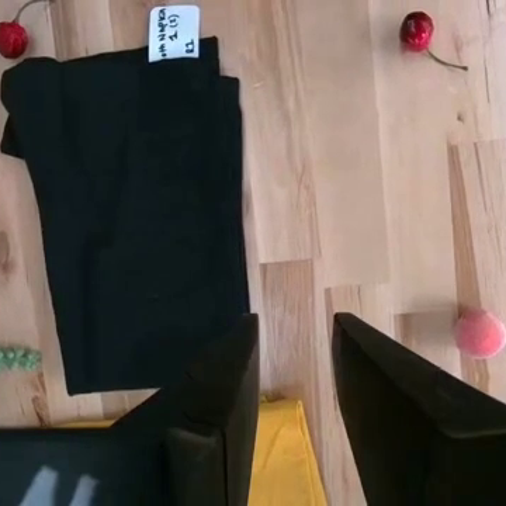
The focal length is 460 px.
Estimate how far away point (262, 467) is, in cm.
33.2
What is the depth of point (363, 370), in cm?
8.2
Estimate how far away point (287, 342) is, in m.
0.328
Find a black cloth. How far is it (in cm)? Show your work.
Pixel: (125, 124)
Opposite edges: (42, 227), (241, 206)
Apparent span = sqrt((241 - 42)^2 + (227 - 206)^2) = 200 px
Actual span ≈ 14.2 cm
Distance from the camera = focal length * actual span / apparent span = 460 * 14.2 / 200 = 32.7 cm
